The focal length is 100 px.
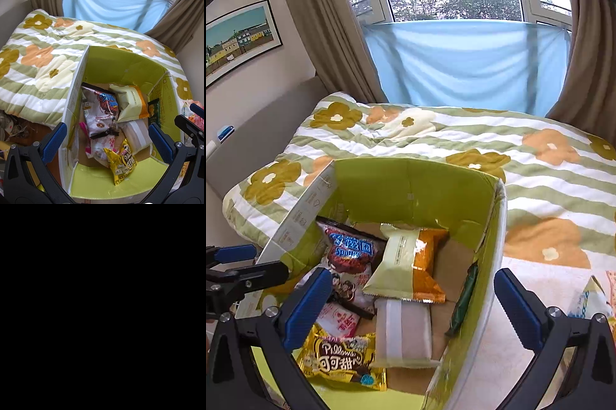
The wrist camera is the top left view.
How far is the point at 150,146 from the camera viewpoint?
0.855ft

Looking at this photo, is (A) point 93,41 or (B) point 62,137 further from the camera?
(A) point 93,41

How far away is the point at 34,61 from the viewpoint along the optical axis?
0.50m

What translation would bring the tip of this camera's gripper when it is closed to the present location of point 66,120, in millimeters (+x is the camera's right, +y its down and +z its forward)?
(-63, 2, 10)

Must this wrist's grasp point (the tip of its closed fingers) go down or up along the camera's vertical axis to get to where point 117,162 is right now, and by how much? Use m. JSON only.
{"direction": "down", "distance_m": 0.098}

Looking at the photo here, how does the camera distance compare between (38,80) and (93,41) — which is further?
(93,41)

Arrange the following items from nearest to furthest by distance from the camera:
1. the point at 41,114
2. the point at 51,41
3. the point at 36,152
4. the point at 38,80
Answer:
1. the point at 36,152
2. the point at 41,114
3. the point at 38,80
4. the point at 51,41

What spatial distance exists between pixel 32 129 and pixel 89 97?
3.368 ft

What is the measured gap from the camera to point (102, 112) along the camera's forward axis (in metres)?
0.21

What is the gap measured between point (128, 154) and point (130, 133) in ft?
0.22

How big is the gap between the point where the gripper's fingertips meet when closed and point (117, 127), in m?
0.12

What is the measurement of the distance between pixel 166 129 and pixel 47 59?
74.3 cm

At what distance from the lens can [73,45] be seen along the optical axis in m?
0.64

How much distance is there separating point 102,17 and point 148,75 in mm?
1097

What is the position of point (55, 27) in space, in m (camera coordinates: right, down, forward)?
(-0.480, -0.717, 0.658)

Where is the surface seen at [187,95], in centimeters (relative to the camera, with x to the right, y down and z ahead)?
(80.3, -4.7, 64.7)

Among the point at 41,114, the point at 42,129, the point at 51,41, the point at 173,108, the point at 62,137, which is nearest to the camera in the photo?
the point at 62,137

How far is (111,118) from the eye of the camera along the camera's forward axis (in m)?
0.20

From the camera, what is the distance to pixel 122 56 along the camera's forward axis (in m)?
0.23

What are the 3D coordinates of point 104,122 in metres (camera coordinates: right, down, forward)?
(0.006, 0.043, 0.196)

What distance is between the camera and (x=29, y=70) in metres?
0.47

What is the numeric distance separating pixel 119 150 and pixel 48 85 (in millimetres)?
475

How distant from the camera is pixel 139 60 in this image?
24.2 cm

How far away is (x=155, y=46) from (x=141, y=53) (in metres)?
0.32

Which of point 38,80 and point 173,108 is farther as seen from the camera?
point 38,80

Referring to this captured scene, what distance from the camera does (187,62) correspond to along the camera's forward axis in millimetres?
785

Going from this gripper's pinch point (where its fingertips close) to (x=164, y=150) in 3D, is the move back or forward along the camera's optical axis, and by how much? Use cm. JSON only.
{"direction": "back", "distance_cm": 6.7}
